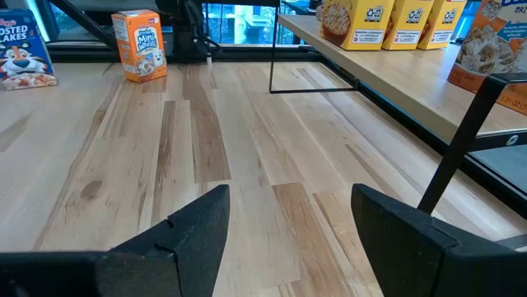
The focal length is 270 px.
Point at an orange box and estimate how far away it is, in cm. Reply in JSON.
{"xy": [136, 23], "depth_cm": 48.5}
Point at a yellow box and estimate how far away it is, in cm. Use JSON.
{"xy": [354, 17], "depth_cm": 26.9}
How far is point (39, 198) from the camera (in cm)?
27.5
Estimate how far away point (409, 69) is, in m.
0.250
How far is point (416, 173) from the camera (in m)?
0.363
